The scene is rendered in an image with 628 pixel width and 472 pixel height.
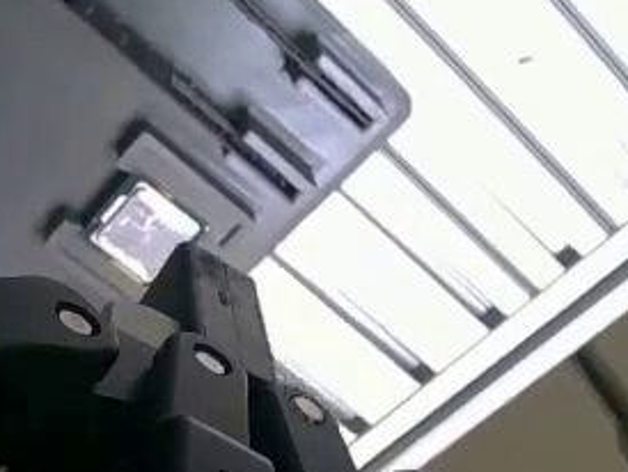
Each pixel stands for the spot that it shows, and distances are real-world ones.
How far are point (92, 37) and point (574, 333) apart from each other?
0.24 metres

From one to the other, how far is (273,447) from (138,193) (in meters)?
0.24

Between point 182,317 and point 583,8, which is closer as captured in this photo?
point 182,317

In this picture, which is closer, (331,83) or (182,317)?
(182,317)

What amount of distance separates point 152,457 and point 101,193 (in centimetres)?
26.8

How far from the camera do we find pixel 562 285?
0.41 meters

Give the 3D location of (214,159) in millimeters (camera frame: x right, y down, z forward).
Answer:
(-38, -29, 348)

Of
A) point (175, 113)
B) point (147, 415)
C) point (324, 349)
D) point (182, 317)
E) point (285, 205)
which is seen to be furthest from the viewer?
point (324, 349)

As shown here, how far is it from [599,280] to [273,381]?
31.0cm

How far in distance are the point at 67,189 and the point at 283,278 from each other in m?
0.10

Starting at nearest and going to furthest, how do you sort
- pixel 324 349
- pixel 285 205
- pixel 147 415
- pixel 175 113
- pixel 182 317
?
pixel 147 415 < pixel 182 317 < pixel 175 113 < pixel 285 205 < pixel 324 349

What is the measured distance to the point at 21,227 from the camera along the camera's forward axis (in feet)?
1.15

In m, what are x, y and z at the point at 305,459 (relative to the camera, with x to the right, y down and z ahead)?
(-0.001, 0.027, 0.110)

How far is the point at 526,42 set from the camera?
358mm

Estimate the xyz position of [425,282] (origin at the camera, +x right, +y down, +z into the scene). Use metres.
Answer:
(0.046, 0.021, 0.397)

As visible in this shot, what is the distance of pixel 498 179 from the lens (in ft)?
1.25

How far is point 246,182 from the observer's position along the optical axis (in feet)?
1.16

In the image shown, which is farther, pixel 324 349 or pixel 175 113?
pixel 324 349

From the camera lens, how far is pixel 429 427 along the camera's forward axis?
43.0 cm

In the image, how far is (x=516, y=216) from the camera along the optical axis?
15.33 inches

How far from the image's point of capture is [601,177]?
1.268 ft

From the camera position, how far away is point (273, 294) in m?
0.39

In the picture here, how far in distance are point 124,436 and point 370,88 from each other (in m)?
0.26
